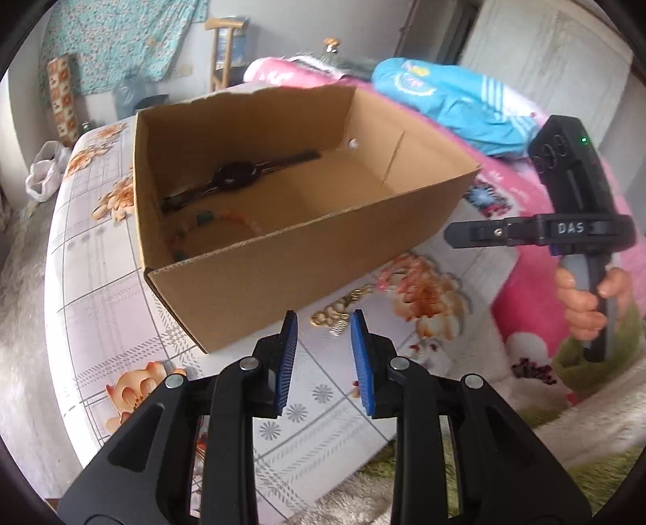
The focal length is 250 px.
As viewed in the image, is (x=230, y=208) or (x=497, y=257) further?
(x=497, y=257)

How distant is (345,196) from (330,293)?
14.4cm

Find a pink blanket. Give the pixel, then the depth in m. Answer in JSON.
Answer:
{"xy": [524, 259], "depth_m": 0.304}

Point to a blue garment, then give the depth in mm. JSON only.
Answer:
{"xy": [457, 100], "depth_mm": 532}

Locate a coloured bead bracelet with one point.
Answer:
[210, 227]

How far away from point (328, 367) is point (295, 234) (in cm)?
11.8

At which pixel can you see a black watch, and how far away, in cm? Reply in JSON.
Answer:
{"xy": [238, 175], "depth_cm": 27.8}

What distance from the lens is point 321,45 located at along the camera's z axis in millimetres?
1767

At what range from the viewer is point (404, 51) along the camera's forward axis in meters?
2.14

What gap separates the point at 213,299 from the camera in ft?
0.39

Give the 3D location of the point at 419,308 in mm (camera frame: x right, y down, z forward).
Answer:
(94, 51, 230)

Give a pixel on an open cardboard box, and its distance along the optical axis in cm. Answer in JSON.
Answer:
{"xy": [307, 259], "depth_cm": 14.0}

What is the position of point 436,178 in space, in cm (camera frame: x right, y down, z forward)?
(13.3, -9.4, 26.5)

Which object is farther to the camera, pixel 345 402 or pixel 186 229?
pixel 186 229

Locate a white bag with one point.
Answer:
(44, 169)

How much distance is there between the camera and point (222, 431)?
48 mm

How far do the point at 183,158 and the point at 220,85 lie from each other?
3.065ft

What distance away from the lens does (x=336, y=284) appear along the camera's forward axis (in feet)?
0.68

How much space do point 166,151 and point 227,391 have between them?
27.8 centimetres

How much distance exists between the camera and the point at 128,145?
316 mm

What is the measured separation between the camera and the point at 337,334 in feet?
0.65

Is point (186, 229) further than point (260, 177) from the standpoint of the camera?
No

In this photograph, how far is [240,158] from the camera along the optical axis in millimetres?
297
